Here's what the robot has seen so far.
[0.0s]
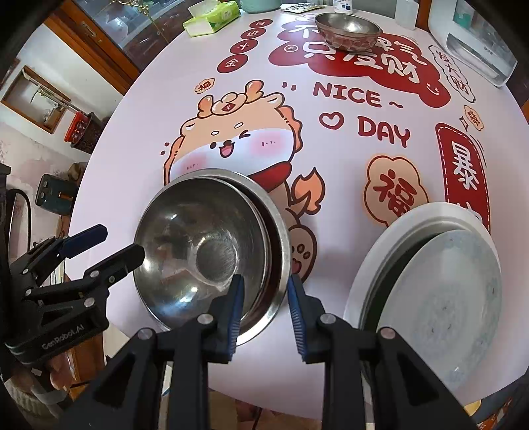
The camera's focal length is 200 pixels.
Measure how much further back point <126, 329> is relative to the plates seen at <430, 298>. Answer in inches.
about 2.6 inches
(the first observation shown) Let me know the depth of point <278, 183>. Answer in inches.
about 8.0 inches
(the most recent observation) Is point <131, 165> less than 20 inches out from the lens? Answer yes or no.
yes
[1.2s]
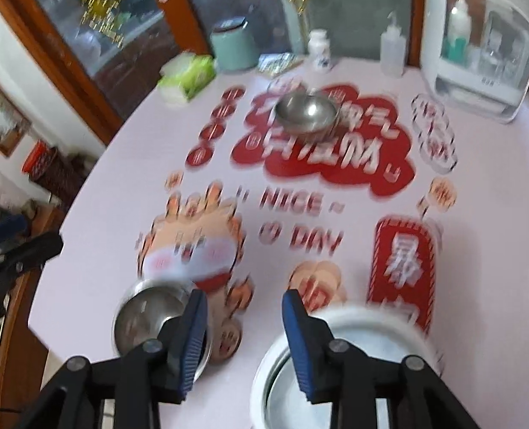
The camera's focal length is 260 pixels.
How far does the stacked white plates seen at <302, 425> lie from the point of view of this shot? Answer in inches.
about 9.1 inches
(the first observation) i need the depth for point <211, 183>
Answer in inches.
about 5.5 inches
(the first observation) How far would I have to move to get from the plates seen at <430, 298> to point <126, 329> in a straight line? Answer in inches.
about 15.1 inches
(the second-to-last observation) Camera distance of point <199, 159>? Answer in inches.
about 9.1 inches
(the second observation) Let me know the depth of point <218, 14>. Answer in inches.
about 23.2 inches
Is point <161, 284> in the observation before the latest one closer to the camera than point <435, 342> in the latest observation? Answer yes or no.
yes
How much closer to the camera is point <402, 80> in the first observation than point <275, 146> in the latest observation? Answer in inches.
10.4 inches
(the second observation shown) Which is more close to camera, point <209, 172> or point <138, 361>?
point <138, 361>
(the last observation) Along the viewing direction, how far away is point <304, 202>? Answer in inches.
about 15.3 inches
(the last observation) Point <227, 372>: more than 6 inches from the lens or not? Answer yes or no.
yes
